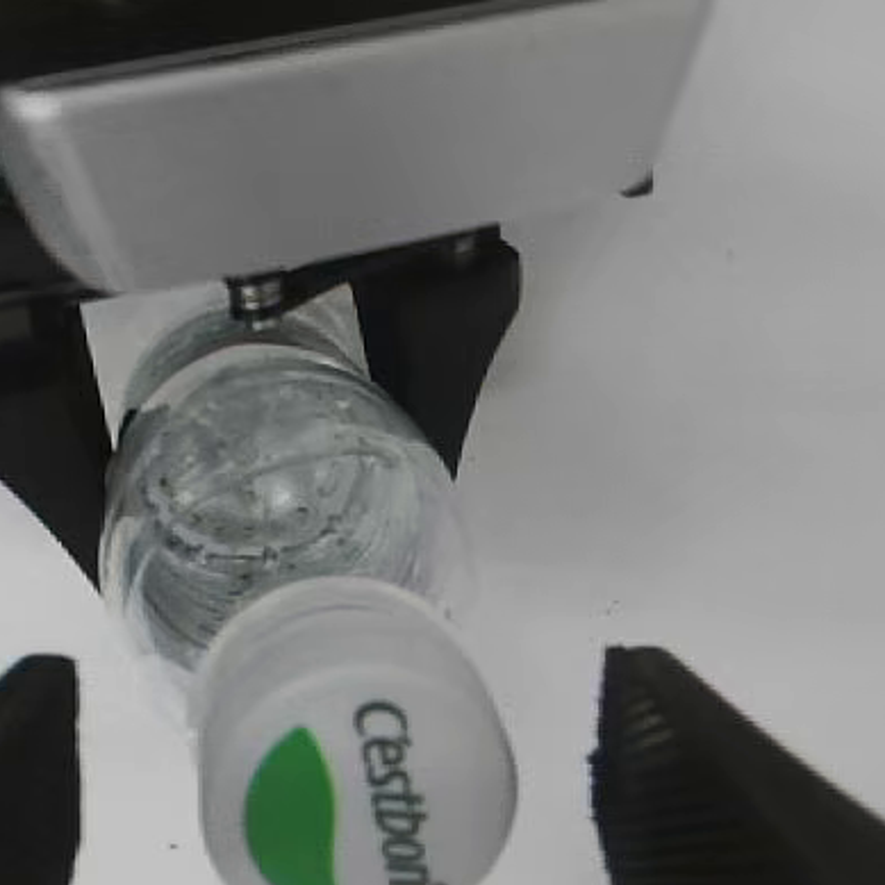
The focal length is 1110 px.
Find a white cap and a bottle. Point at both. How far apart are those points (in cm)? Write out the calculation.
White cap: pixel (344, 717), depth ≈ 10.3 cm
Bottle: pixel (285, 563), depth ≈ 14.7 cm
Offset in the image plane ≈ 1.5 cm
Depth offset = 14.7 - 10.3 = 4.4 cm
Distance = √(offset in the image plane² + depth offset²) = √(1.5² + 4.4²) = 4.6 cm
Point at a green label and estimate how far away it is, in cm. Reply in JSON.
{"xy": [294, 795], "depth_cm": 10.5}
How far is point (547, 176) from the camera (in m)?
0.116
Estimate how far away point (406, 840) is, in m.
0.108
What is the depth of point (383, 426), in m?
0.162
